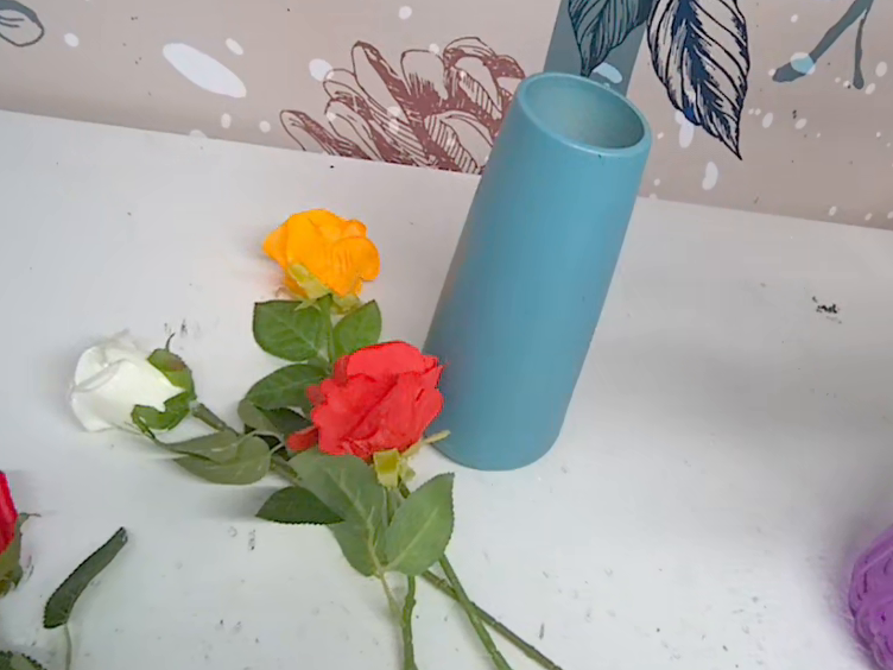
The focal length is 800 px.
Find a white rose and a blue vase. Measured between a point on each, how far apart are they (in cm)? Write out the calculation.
White rose: at (114, 384), depth ≈ 42.1 cm
Blue vase: at (533, 265), depth ≈ 40.5 cm
Gap across the image ≈ 22.8 cm
Depth gap = 42.1 − 40.5 = 1.6 cm
Distance = √(gap across the image² + depth gap²) = √(22.8² + 1.6²) = 22.9 cm
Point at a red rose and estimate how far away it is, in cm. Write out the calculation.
Pixel: (375, 399)
Edge pixels: (309, 392), (441, 407)
Size in the image = √((441 − 309)² + (407 − 392)²) = 133 px
Real size ≈ 6.9 cm
Depth = focal length × real size ÷ size in the image = 800 × 6.9 ÷ 133 = 41.5 cm
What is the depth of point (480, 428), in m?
0.467
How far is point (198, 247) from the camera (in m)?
0.567
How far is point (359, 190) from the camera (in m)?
0.673
